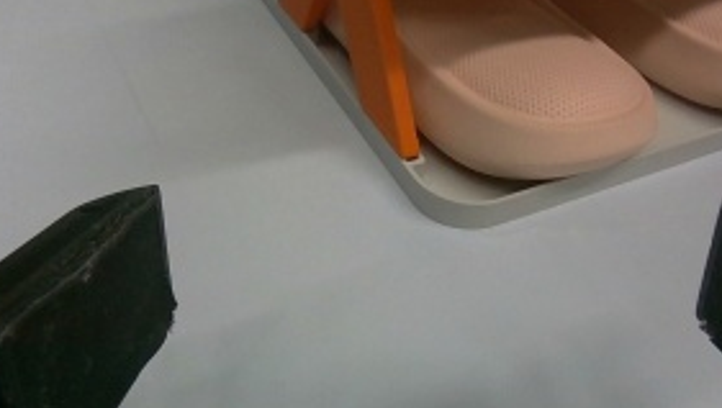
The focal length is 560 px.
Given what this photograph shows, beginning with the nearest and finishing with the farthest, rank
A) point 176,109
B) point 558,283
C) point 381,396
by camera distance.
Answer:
point 381,396, point 558,283, point 176,109

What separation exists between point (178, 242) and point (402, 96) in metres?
0.090

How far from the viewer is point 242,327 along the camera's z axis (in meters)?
0.162

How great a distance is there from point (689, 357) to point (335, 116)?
157 mm

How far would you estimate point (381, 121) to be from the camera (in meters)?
0.205

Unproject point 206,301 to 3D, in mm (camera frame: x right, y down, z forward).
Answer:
(-46, 29, 168)

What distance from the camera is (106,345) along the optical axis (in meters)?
0.078

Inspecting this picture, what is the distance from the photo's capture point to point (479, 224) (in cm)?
19.0

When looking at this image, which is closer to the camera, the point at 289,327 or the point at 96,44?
the point at 289,327

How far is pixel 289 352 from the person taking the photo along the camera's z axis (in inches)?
6.13

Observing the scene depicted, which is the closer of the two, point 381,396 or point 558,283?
point 381,396

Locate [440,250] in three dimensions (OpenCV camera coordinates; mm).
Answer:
(26, 15, 184)

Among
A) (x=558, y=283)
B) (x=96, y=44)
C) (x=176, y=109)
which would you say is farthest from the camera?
(x=96, y=44)

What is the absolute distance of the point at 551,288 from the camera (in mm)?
173

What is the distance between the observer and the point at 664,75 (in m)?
0.245

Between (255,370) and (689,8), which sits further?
(689,8)

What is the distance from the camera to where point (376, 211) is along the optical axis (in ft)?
0.645

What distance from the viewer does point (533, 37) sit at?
21.5 centimetres

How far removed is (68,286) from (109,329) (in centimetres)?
1.2

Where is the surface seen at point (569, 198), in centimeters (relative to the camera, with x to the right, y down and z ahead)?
(7.6, -0.2, 20.1)

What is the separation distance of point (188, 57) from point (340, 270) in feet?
0.504

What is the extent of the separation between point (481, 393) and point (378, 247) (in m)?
0.058

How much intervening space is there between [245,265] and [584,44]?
0.154 meters
